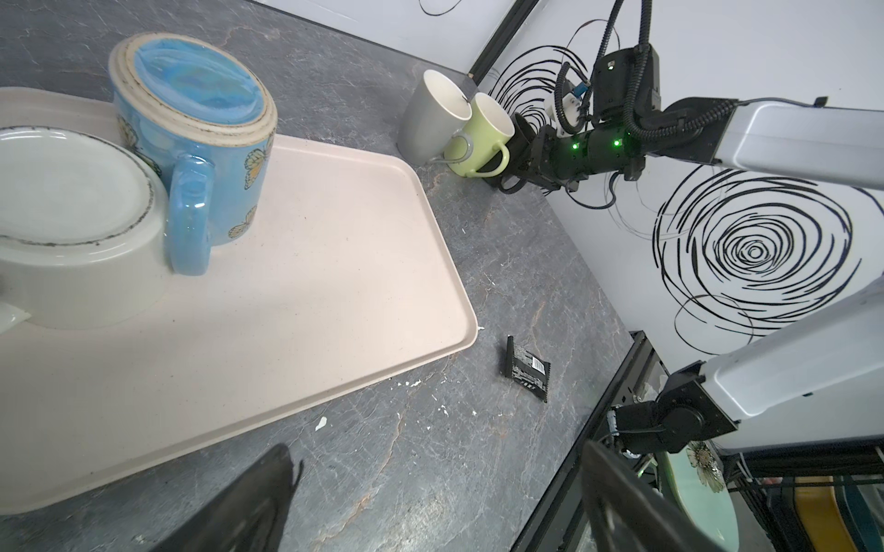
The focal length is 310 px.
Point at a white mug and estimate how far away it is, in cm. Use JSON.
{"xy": [84, 204], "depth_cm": 16.0}
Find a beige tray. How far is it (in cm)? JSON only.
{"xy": [329, 301], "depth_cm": 30.1}
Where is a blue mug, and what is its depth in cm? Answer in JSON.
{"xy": [194, 106], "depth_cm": 18.1}
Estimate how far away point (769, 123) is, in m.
0.292
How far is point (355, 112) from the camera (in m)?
0.456
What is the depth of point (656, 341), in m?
0.689
